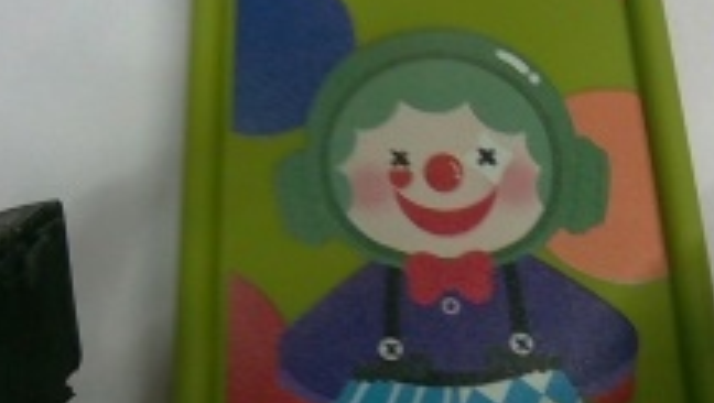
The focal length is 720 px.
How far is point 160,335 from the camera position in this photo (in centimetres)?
11.0

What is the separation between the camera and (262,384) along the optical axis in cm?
10.0

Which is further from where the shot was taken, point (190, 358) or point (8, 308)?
point (190, 358)

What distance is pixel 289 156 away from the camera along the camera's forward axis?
109 millimetres

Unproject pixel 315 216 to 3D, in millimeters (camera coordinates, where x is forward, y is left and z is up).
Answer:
(107, 6, -2)

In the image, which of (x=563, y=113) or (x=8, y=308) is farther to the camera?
(x=563, y=113)

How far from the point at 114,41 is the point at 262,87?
32 millimetres

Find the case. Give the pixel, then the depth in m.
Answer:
(437,189), 0.107 m

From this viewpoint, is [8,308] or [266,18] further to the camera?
[266,18]

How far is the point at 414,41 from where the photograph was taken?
114 millimetres

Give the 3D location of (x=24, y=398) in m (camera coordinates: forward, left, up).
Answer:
(0.075, 0.035, -0.021)

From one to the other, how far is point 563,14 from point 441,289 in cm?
4.9

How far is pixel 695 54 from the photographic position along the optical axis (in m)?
0.124

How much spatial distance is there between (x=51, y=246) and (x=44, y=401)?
0.017 meters

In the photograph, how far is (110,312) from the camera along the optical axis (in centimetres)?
11.2

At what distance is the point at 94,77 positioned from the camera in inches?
4.87

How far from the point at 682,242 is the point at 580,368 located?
2.4 centimetres

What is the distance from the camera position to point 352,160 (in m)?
0.108
